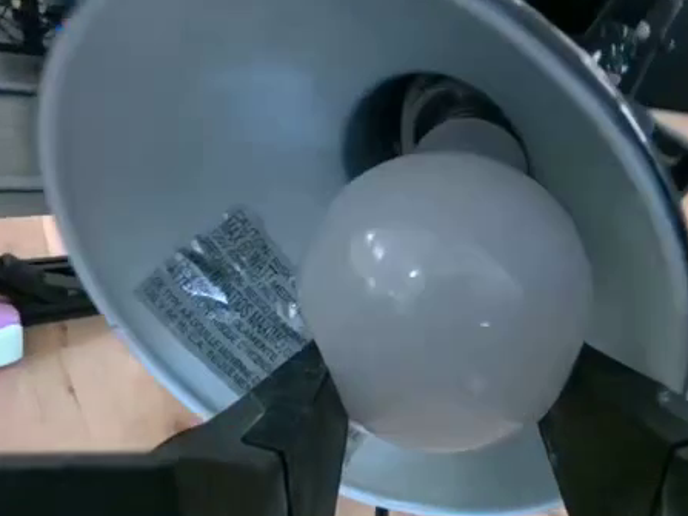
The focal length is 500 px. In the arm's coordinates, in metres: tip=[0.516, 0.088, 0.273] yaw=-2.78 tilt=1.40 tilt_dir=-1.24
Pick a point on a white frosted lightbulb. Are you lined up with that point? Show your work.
White frosted lightbulb: pixel (445, 302)
Where the gripper would land, going straight down: (448, 352)
Gap right in the picture ≈ -0.009 m
Gap up in the picture ≈ -0.023 m, after correcting for the viewing angle (in raw pixels, the point is above the landing spot)
Picture right, in the arm's axes = (cos(yaw), sin(yaw)) = (cos(-2.78), sin(-2.78)) = (-0.935, -0.354)
Picture up, in the arm's axes = (-sin(yaw), cos(yaw)) = (0.354, -0.935)
Move = gap right × picture right + gap up × picture up = -0.009 × (-0.935, -0.354) + (-0.023) × (0.354, -0.935) = (0.000, 0.025) m
Goal = tip + move = (0.516, 0.088) + (0.000, 0.025) = (0.516, 0.113) m
Length of the move = √(0.000² + 0.025²) = 0.025 m
Lined up (within 0.02 m)? 0.025 ≥ 0.02, so no
